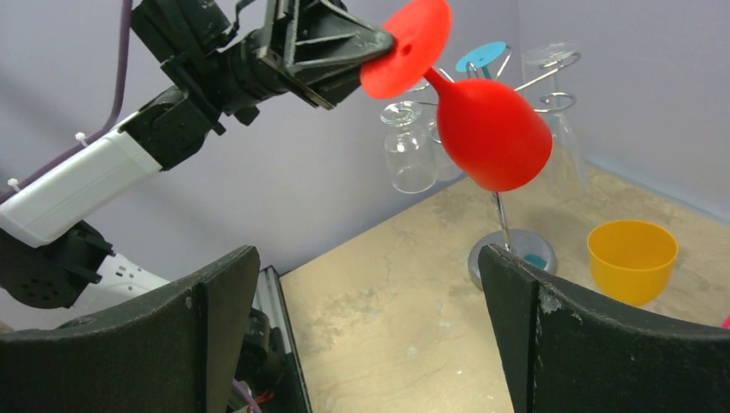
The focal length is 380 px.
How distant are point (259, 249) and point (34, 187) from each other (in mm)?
509

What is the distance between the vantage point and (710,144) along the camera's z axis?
56.6 cm

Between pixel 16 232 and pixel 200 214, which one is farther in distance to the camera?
pixel 200 214

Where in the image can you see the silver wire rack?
[539,80]

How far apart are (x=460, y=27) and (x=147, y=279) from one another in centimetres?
73.4

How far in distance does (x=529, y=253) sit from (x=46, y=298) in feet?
2.20

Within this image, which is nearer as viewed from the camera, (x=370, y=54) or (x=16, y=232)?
(x=370, y=54)

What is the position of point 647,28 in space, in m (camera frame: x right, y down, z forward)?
(0.426, -0.284, 0.570)

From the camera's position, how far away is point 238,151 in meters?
0.73

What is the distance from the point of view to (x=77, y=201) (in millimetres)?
375

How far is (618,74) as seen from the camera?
2.146ft

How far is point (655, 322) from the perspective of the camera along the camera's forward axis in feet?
0.23

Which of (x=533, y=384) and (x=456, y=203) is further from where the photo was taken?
(x=456, y=203)

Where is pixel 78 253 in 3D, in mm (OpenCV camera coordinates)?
(-332, 46, 418)

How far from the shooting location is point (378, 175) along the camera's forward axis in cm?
86.8

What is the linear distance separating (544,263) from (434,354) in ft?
0.77

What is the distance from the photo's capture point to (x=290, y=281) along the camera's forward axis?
832 mm

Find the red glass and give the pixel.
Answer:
(487, 128)

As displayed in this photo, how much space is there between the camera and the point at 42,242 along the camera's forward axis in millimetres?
379
